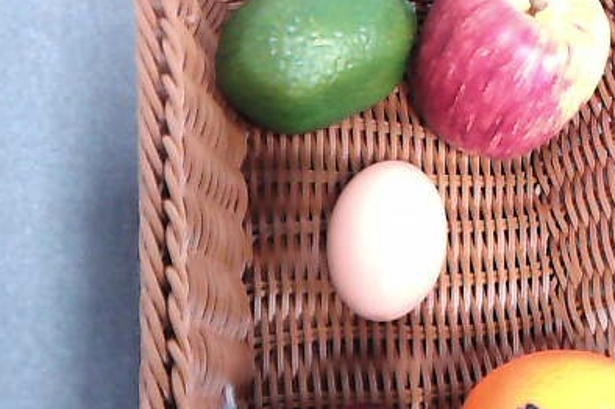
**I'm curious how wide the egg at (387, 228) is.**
My estimate is 4.3cm.

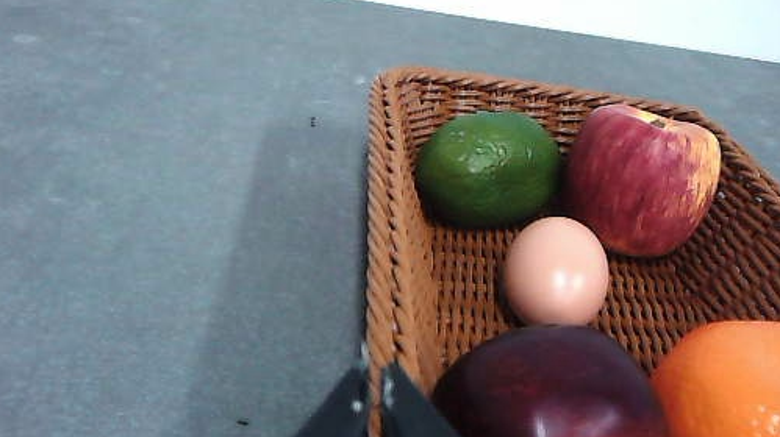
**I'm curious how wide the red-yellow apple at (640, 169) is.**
My estimate is 6.8cm.

